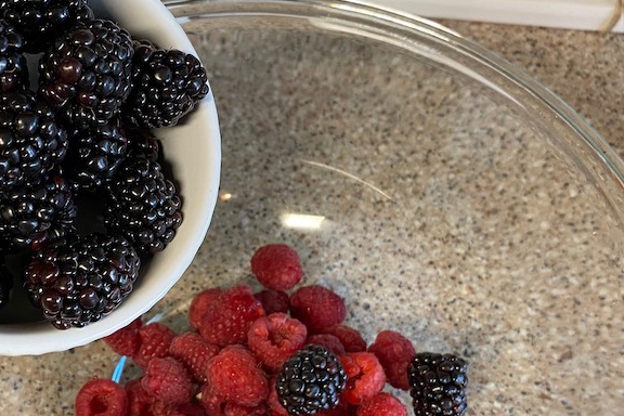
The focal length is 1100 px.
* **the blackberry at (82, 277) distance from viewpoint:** 25.6 cm.
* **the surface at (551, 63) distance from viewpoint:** 38.4 cm.
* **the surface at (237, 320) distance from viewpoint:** 32.0 cm.
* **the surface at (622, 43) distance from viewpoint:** 38.8 cm.
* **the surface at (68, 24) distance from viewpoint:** 26.1 cm.
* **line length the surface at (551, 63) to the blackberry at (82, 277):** 21.1 cm.
